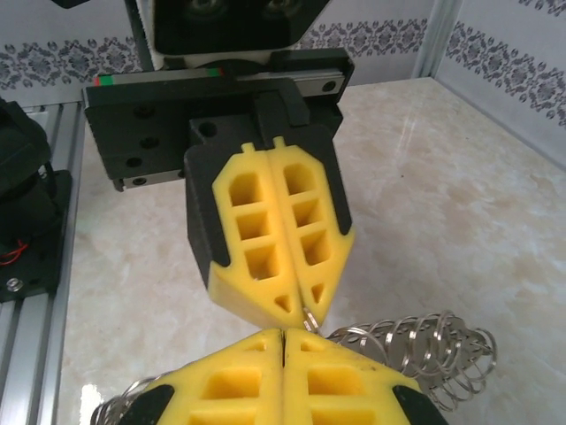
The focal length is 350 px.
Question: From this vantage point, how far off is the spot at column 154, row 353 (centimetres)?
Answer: Roughly 31.6 cm.

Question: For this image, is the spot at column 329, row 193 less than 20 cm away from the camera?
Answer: yes

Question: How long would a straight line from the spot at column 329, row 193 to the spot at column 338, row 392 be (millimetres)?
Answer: Estimated: 65 mm.

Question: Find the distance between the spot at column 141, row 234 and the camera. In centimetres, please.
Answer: It's roughly 41.6 cm from the lens.

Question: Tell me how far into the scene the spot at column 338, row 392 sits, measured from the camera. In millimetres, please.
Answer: I'd say 74 mm.

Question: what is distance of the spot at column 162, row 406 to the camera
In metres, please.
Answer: The camera is 0.059 m from the spot at column 162, row 406.

